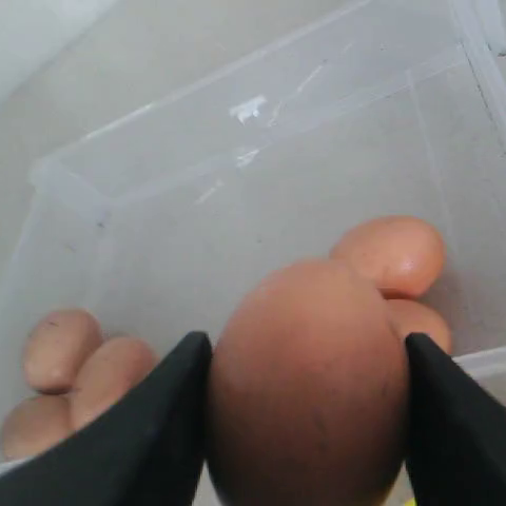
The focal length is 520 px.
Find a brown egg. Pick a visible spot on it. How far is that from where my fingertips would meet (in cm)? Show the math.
Where the fingertips would meet: pixel (308, 369), depth ≈ 12.0 cm
Brown egg: pixel (308, 410), depth ≈ 9.1 cm
Ahead = object depth − fingertip depth = 9.1 − 12.0 = -2.9 cm
Right of the fingertips ≈ 0.0 cm
Down from the fingertips ≈ -0.1 cm
Distance = √(ahead² + right² + down²) = √((-2.9)² + 0.0² + (-0.1)²) = 2.9 cm
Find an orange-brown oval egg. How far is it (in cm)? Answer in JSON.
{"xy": [411, 316], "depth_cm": 21.6}
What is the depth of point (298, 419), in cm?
9.1
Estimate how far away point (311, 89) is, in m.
0.360
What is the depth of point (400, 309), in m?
0.221
